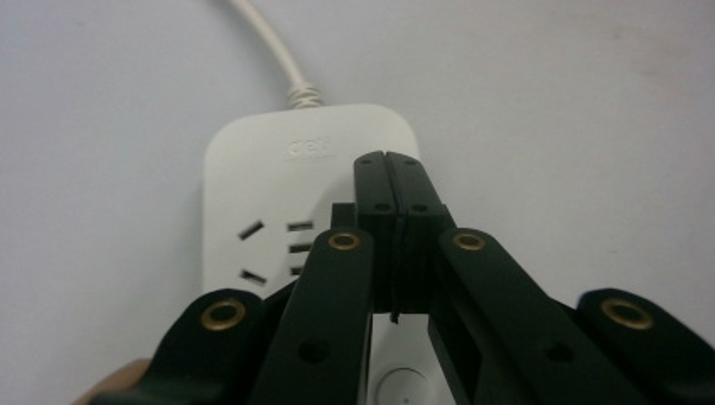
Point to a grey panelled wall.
I can't find the grey panelled wall in this picture.

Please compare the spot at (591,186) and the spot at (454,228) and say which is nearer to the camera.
Pretty sure it's the spot at (454,228).

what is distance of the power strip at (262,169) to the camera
I'd estimate 0.116 m.

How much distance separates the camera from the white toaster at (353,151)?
I can't find the white toaster in this picture.

